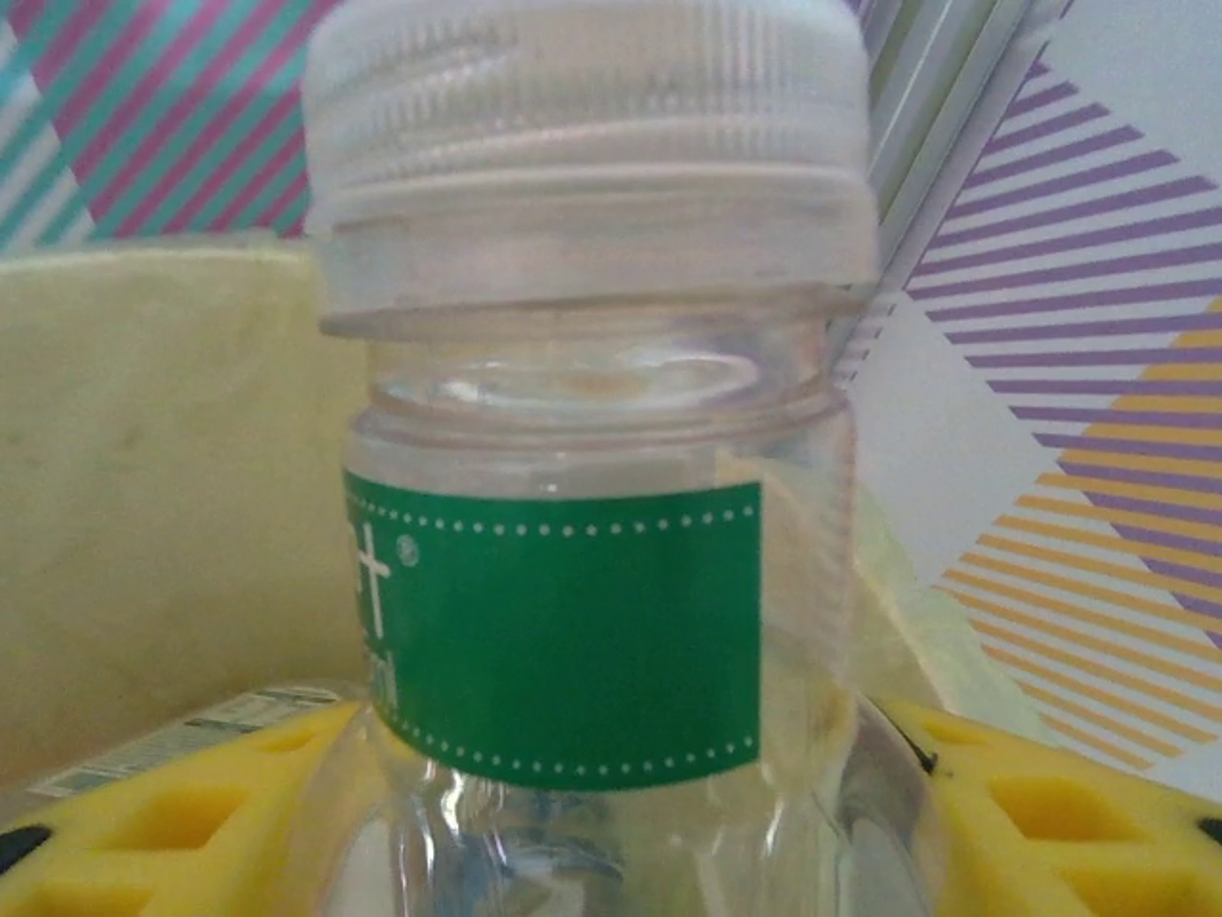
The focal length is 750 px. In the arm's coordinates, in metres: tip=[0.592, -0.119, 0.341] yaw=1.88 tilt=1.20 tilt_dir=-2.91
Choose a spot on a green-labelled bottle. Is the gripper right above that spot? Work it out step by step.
Green-labelled bottle: at (573, 631)
Spot straight below the gripper: (614, 744)
Offset right in the picture ≈ -0.010 m
Offset up in the picture ≈ -0.006 m (measured in the arm's xy plane; from this camera angle, the point appears above the landing spot)
Picture right, in the arm's axes = (cos(yaw), sin(yaw)) = (cos(1.88), sin(1.88)) = (-0.304, 0.953)
Picture up, in the arm's axes = (-sin(yaw), cos(yaw)) = (-0.953, -0.304)
Move = offset right × picture right + offset up × picture up = -0.010 × (-0.304, 0.953) + (-0.006) × (-0.953, -0.304) = (0.009, -0.008) m
Goal = tip + move = (0.592, -0.119) + (0.009, -0.008) = (0.601, -0.127) m
Distance to move = √(0.009² + (-0.008)²) = 0.012 m
Lined up (within 0.02 m)? 0.012 < 0.02, so yes
